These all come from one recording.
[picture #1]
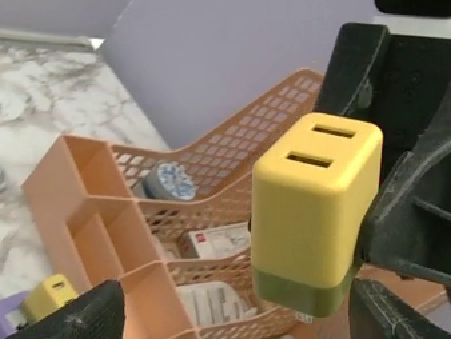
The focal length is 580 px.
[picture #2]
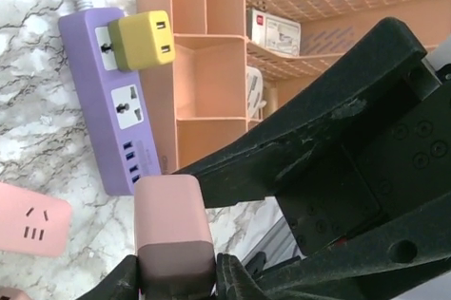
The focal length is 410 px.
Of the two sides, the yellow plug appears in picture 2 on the left.
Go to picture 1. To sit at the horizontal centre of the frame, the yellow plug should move left.
